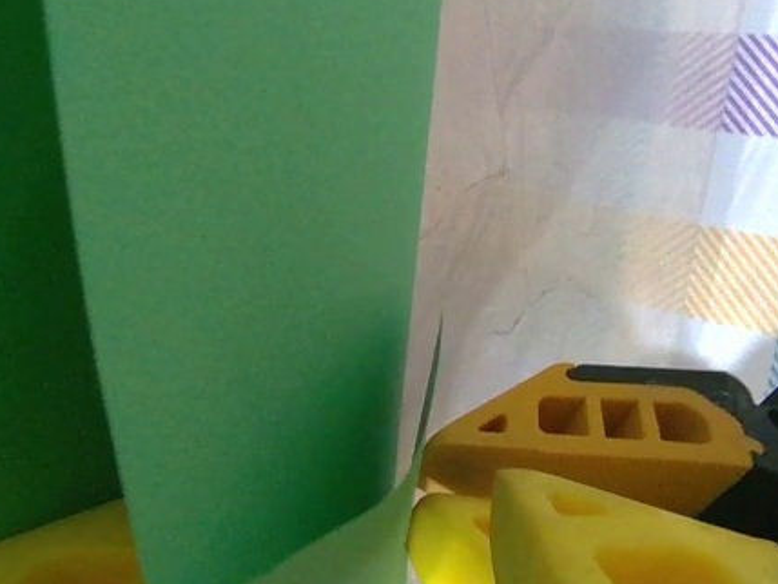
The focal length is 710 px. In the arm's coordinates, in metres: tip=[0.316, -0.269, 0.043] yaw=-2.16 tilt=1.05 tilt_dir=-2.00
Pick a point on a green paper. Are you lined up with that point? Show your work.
Green paper: pixel (11, 401)
Where the gripper would land if lowered vertically: (223, 456)
Error right in the picture ≈ -0.030 m
Error up in the picture ≈ 0.025 m
Picture right, in the arm's axes = (cos(yaw), sin(yaw)) = (cos(-2.16), sin(-2.16)) = (-0.556, -0.831)
Picture up, in the arm's axes = (-sin(yaw), cos(yaw)) = (0.831, -0.556)
Move = error right × picture right + error up × picture up = -0.030 × (-0.556, -0.831) + 0.025 × (0.831, -0.556) = (0.037, 0.011) m
New position = tip + move = (0.316, -0.269) + (0.037, 0.011) = (0.353, -0.258) m
Distance to move = √(0.037² + 0.011²) = 0.039 m
Lined up (within 0.02 m)? 0.039 ≥ 0.02, so no
